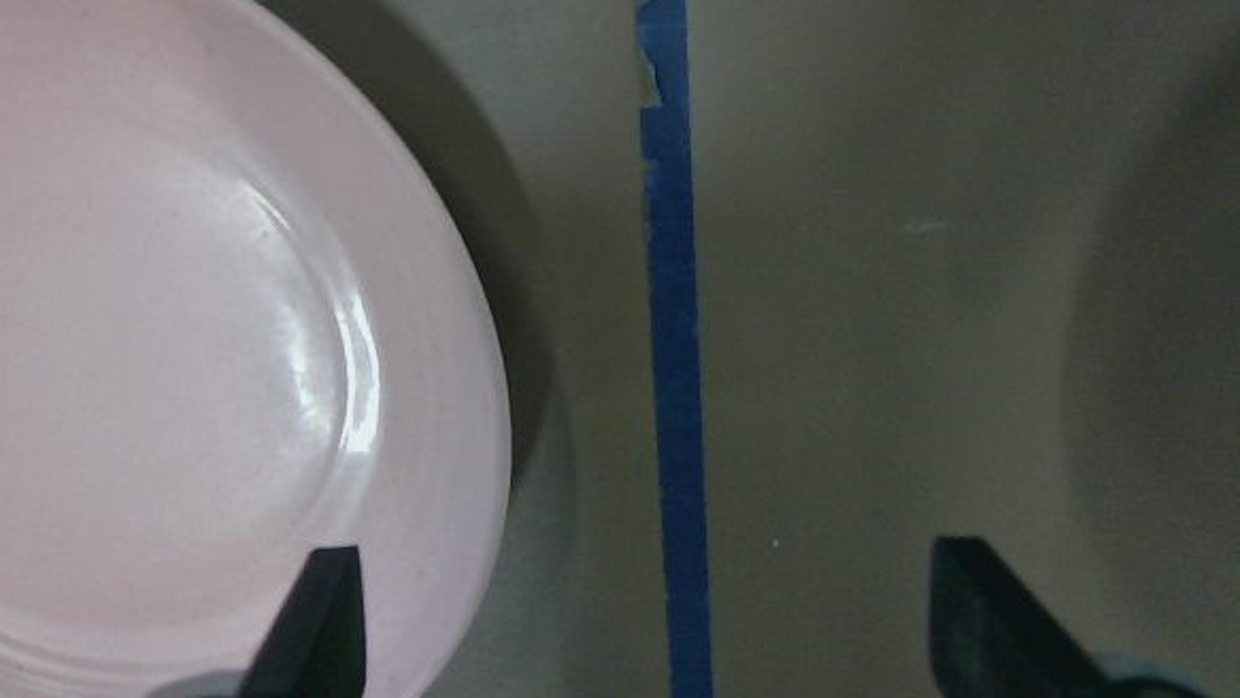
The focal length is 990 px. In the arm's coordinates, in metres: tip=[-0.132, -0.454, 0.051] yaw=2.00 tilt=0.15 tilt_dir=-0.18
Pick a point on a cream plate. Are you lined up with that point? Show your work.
Cream plate: pixel (188, 345)
Where the gripper would land: (645, 420)
Offset right in the picture ≈ -0.100 m
Offset up in the picture ≈ 0.017 m
Picture right, in the arm's axes = (cos(yaw), sin(yaw)) = (cos(2.00), sin(2.00)) = (-0.416, 0.909)
Picture up, in the arm's axes = (-sin(yaw), cos(yaw)) = (-0.909, -0.416)
Move = offset right × picture right + offset up × picture up = -0.100 × (-0.416, 0.909) + 0.017 × (-0.909, -0.416) = (0.026, -0.098) m
New position = tip + move = (-0.132, -0.454) + (0.026, -0.098) = (-0.106, -0.552) m
Length of the move = √(0.026² + (-0.098)²) = 0.101 m
Lined up (within 0.02 m)? 0.101 ≥ 0.02, so no
